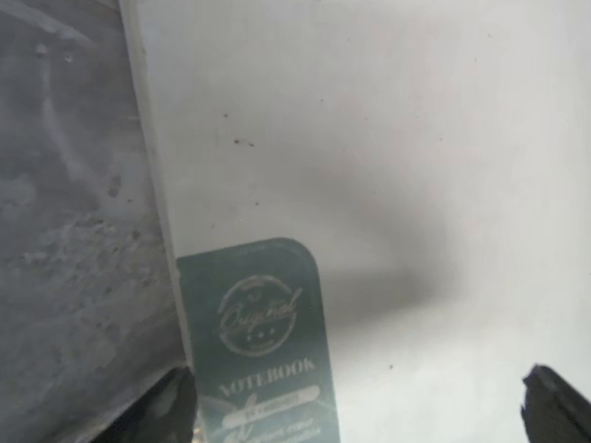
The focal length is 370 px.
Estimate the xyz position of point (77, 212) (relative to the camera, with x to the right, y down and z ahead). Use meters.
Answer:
(-0.053, -0.003, 0.106)

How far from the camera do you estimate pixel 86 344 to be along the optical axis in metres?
0.11

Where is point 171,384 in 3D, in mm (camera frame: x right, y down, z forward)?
(-27, 34, 97)

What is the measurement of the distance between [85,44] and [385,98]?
8.4 centimetres

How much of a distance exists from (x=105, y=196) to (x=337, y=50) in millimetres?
76

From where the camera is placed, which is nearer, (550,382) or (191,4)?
(550,382)

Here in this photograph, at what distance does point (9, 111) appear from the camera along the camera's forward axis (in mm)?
98

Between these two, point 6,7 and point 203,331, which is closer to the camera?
point 6,7

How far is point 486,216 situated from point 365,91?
65 millimetres

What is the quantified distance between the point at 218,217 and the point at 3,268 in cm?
4.8

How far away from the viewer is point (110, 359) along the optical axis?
112 mm

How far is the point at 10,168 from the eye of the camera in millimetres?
100

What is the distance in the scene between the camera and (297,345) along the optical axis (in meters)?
0.13

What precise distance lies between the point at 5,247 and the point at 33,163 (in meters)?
0.02

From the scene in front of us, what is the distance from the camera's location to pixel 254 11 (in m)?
0.11

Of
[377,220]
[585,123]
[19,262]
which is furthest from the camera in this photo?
[585,123]

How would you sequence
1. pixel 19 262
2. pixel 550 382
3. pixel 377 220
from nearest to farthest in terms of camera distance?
pixel 550 382
pixel 19 262
pixel 377 220

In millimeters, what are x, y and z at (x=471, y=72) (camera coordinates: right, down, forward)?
(67, -54, 129)

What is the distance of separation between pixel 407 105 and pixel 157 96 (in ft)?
0.25

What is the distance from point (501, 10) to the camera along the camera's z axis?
132mm

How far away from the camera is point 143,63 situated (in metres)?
0.10

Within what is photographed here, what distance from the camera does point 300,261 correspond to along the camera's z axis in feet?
0.40

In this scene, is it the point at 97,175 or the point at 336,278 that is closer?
the point at 97,175
